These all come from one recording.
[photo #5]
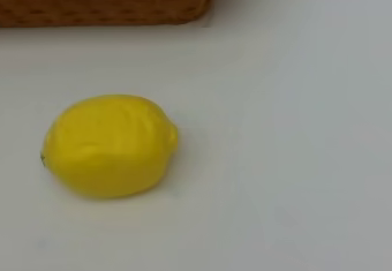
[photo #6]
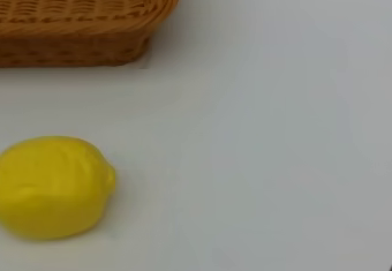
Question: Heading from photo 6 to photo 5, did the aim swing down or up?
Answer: down

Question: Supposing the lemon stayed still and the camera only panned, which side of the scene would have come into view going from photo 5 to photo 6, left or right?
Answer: right

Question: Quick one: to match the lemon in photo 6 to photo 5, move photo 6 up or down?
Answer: up

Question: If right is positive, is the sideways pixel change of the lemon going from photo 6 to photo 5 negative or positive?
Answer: positive

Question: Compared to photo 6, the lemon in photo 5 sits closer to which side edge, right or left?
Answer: right

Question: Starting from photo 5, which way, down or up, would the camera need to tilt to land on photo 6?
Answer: up

